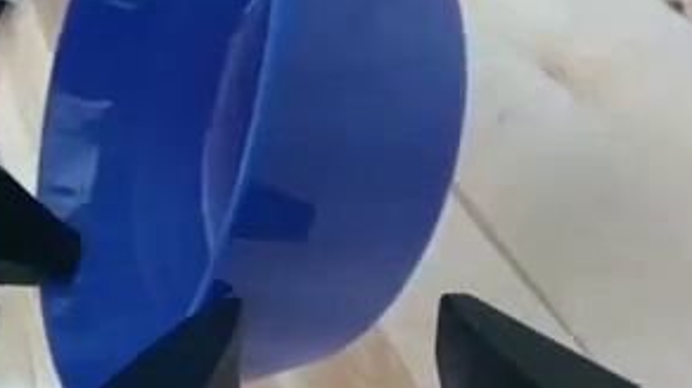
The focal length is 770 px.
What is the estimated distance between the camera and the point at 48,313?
0.592ft

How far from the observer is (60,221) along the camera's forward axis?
0.612 ft

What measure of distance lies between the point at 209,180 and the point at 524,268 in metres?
0.09

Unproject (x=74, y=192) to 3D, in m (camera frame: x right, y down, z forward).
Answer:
(-0.071, 0.000, 0.196)

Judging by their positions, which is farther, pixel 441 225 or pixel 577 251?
pixel 441 225

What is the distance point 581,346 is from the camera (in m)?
0.20

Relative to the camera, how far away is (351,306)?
13.2 centimetres

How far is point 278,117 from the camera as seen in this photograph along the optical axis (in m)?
0.11

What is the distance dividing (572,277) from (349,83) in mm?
116

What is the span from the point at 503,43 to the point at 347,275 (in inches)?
5.41

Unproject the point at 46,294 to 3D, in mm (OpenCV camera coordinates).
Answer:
(-74, 25, 183)

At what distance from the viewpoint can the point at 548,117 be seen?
0.22 metres

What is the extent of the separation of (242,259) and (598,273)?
12.3 cm

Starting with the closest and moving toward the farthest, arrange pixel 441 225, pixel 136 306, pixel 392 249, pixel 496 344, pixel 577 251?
pixel 496 344, pixel 392 249, pixel 136 306, pixel 577 251, pixel 441 225

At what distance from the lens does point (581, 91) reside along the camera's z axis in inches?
8.65

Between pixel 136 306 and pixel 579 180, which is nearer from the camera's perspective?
pixel 136 306

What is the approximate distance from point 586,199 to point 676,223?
0.02m

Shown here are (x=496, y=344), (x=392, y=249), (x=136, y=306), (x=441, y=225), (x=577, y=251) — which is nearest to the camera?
(x=496, y=344)

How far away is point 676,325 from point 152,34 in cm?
14.8

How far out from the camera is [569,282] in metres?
0.21

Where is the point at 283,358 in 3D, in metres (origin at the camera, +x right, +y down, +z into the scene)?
(-0.011, 0.029, 0.132)

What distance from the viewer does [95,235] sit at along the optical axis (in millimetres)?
193
